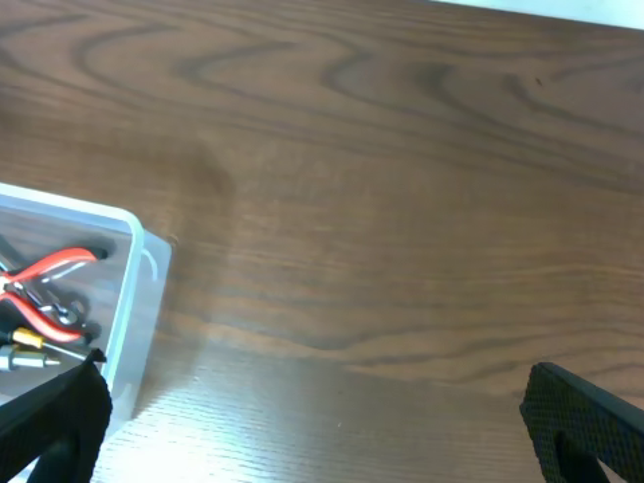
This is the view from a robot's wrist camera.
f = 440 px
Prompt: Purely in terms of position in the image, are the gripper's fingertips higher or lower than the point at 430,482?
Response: In the image, the gripper's fingertips appear higher than the point at 430,482.

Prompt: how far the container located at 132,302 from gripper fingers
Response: I'd put it at 239 mm.

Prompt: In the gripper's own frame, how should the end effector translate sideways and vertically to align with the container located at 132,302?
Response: Shift 125 mm left and 92 mm down.

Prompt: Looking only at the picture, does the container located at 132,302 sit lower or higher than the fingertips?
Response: The container located at 132,302 is higher in the picture.

